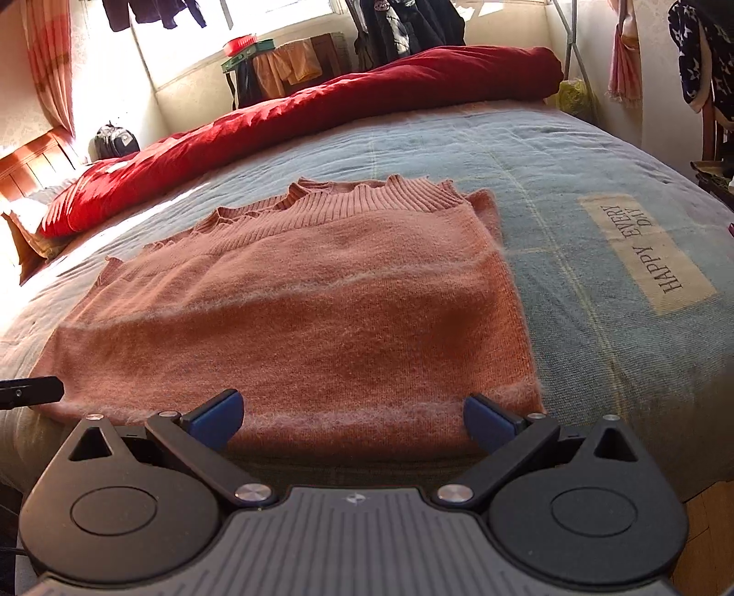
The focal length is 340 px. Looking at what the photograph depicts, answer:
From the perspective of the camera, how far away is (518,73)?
0.607 m

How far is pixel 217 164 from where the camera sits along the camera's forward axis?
2.548 ft

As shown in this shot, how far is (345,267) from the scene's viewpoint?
0.219 metres

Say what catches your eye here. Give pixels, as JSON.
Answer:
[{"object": "window", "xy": [269, 11]}]

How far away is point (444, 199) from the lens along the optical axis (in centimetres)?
27.1

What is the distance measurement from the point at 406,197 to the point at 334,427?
0.217m

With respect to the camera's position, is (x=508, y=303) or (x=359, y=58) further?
(x=359, y=58)

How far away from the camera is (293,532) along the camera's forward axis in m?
0.047

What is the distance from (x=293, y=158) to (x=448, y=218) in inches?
17.74

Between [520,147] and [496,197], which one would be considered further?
[520,147]

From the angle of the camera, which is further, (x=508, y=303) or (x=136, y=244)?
(x=136, y=244)

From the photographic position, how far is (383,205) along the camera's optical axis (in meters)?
0.285

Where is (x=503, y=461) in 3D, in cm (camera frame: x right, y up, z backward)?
(3.3, -3.3, -6.6)

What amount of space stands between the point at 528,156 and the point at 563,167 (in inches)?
2.18

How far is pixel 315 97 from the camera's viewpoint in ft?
2.287

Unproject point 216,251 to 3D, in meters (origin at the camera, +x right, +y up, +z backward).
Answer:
(-0.130, 0.060, -0.300)

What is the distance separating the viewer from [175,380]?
19.8 centimetres

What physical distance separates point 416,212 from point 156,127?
2.771 m
